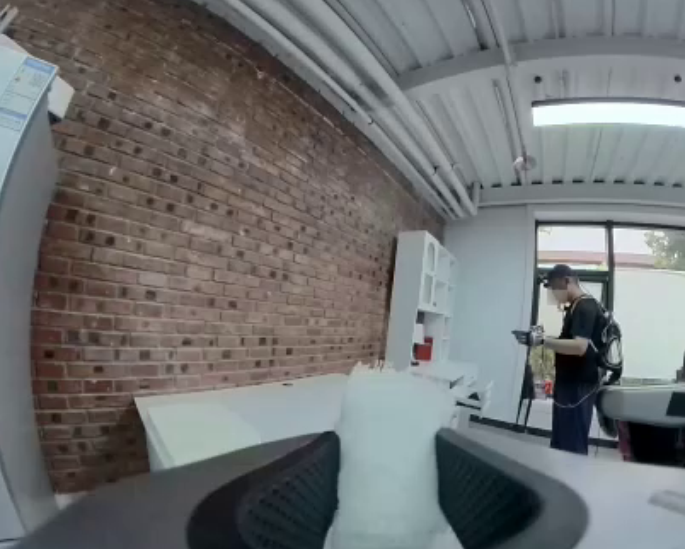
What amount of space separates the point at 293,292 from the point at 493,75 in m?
1.85

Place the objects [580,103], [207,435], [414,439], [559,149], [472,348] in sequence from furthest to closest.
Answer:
[472,348] → [559,149] → [580,103] → [207,435] → [414,439]

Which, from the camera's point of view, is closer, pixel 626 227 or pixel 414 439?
pixel 414 439

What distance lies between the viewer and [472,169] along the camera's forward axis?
8.769 feet

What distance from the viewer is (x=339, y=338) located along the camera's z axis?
174.2 cm

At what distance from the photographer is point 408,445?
86 mm

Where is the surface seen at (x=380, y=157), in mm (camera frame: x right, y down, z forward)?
(301, -1002, 2117)

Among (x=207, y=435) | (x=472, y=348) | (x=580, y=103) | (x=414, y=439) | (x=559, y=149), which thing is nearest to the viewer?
(x=414, y=439)

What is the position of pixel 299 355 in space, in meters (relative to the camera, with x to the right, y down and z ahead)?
(-0.263, 0.468, 1.472)

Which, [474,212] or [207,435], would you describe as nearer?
[207,435]

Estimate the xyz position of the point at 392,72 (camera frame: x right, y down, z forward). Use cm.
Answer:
(31.7, -154.3, 169.9)

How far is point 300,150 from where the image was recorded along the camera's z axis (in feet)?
4.88

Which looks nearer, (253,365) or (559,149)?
(253,365)

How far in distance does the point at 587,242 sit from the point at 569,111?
2122mm

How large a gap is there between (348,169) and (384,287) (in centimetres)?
97.9

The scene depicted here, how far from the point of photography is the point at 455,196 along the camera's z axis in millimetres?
2720

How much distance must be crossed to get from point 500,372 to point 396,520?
10.227 ft

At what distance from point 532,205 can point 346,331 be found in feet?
9.11

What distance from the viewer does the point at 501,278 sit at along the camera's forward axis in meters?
2.70

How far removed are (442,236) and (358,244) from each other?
1797 millimetres

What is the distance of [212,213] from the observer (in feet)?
3.67

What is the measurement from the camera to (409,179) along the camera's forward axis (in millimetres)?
2505

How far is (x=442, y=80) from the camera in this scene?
1.47 meters
